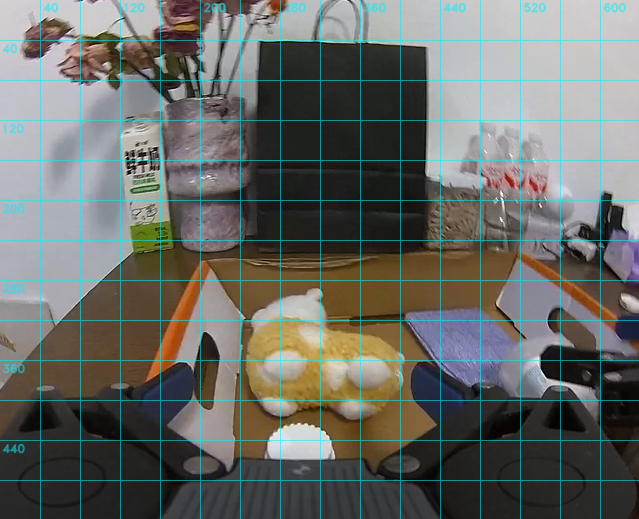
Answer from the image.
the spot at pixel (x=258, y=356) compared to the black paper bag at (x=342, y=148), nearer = spot at pixel (x=258, y=356)
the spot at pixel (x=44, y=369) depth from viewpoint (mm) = 234
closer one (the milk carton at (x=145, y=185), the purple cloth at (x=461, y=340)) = purple cloth
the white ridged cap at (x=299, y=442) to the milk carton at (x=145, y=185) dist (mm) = 471
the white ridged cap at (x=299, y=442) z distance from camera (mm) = 176
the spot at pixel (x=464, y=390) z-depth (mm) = 100
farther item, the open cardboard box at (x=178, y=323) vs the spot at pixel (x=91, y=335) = spot at pixel (x=91, y=335)
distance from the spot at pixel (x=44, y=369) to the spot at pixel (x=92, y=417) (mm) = 260
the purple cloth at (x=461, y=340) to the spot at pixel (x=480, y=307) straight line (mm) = 86
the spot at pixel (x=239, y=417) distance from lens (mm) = 207
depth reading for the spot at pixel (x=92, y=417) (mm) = 74
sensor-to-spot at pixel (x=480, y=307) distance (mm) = 352
